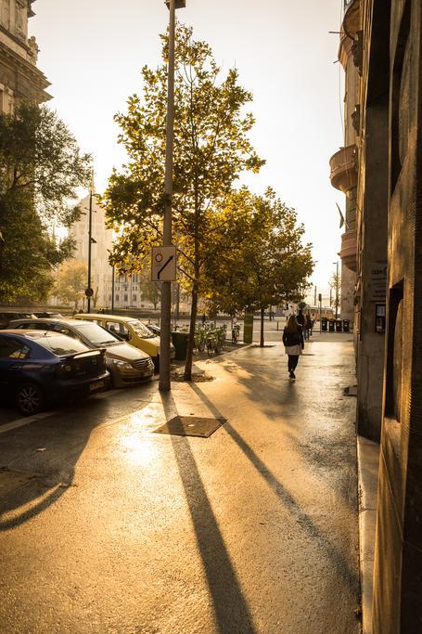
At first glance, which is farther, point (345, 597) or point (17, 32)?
point (17, 32)

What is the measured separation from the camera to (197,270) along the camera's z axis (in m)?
13.5

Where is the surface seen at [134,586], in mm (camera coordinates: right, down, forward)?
(-524, 1830, 3374)

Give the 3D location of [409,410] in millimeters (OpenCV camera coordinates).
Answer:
(642, 303, 1596)

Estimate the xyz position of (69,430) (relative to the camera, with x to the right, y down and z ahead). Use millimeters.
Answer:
(-2170, 1731, 7600)

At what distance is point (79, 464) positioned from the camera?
596 centimetres

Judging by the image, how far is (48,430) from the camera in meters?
7.58

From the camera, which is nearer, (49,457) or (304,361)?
(49,457)

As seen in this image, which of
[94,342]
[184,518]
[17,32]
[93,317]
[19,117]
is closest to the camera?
[184,518]

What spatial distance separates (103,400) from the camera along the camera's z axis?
10.1 metres

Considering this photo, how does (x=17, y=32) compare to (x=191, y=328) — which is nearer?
(x=191, y=328)

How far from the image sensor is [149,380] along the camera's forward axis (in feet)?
41.2

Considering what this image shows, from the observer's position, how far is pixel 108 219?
42.5ft

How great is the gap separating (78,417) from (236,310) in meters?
17.5

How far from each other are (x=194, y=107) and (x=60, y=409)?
8320 mm

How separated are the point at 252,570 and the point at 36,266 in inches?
1130

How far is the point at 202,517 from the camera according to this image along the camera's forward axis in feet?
14.9

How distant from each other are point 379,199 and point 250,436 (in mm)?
3927

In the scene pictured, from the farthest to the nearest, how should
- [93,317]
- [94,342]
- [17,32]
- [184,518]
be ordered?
1. [17,32]
2. [93,317]
3. [94,342]
4. [184,518]

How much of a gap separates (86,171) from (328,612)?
32.0 m

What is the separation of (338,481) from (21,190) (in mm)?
29486

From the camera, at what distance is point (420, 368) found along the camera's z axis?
61.2 inches

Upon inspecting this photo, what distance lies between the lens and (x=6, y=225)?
2727 centimetres
